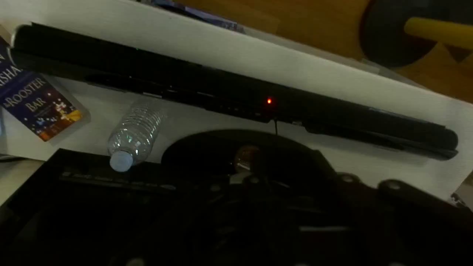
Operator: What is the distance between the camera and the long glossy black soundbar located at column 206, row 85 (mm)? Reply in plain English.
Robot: The estimated depth of the long glossy black soundbar located at column 206, row 85 from the camera is 454 millimetres.
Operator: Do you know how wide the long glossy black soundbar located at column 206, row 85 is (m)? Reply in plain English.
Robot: The long glossy black soundbar located at column 206, row 85 has a width of 0.072 metres.
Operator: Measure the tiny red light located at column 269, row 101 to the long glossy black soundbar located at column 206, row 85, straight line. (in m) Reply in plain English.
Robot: The actual distance between the tiny red light located at column 269, row 101 and the long glossy black soundbar located at column 206, row 85 is close to 0.111 metres.
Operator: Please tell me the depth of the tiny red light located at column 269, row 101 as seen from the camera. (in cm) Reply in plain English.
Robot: The camera is separated from the tiny red light located at column 269, row 101 by 47.4 centimetres.
